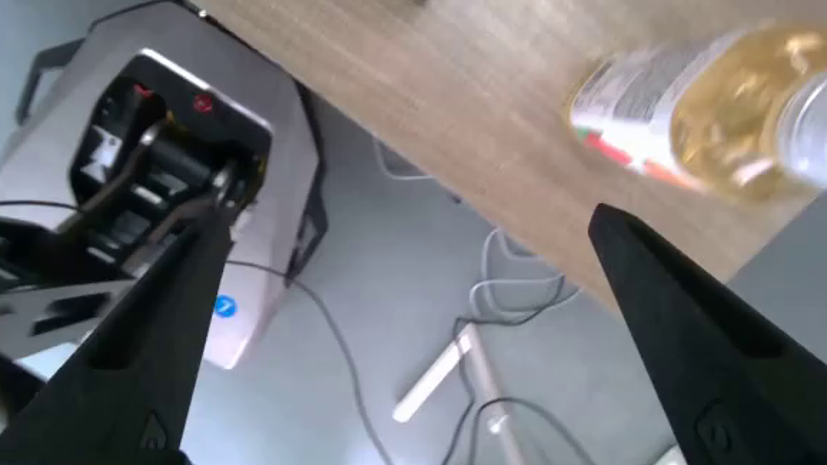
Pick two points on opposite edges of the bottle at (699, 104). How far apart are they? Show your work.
Physical span ≈ 6.2 cm
Opposite edges: (699, 43), (699, 191)
Span in pixels = 191 − 43 = 148 px
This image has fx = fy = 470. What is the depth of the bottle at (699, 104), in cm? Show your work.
Depth = focal length × physical span / span in pixels = 470 × 6.2 / 148 = 19.7 cm
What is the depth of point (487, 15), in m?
0.29
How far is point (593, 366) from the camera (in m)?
1.26
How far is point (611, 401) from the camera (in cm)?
129.8
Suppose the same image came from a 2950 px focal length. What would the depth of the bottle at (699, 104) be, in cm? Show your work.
Depth = focal length × physical span / span in pixels = 2950 × 6.2 / 148 = 123.6 cm
